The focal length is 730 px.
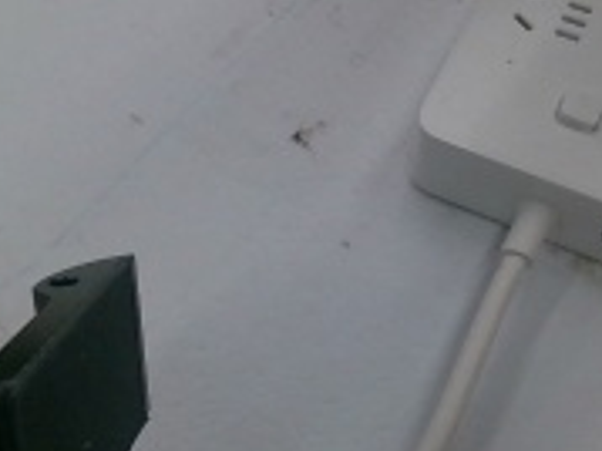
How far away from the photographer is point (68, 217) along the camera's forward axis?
243mm

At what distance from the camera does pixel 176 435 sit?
0.669ft

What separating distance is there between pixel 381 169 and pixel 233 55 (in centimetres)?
7.3

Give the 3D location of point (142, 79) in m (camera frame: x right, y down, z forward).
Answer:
(-0.056, -0.052, 0.270)

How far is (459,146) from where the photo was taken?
0.211 metres

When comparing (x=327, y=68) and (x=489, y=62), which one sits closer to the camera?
(x=489, y=62)

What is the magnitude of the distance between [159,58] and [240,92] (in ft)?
0.113

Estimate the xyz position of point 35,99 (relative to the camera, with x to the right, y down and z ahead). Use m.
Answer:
(-0.094, -0.044, 0.269)

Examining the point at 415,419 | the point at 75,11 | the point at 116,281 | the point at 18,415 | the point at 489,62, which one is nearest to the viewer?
the point at 18,415

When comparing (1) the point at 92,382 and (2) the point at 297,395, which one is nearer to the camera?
(1) the point at 92,382

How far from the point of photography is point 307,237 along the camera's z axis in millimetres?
233

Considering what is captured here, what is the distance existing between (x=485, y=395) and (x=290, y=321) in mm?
61

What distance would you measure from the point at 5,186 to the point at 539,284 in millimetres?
177

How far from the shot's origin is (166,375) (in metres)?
0.213

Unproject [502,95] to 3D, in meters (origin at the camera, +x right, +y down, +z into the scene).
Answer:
(0.060, -0.038, 0.219)

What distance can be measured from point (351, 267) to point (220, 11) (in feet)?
0.389

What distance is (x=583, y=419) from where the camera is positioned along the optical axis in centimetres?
19.8

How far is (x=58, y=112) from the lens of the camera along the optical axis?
26.5 centimetres

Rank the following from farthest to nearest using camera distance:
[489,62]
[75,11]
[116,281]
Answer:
[75,11] > [489,62] > [116,281]

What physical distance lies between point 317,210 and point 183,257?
0.149ft

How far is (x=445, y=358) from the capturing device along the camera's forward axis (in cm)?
21.0

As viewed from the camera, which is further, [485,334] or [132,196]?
[132,196]

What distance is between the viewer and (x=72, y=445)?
82mm
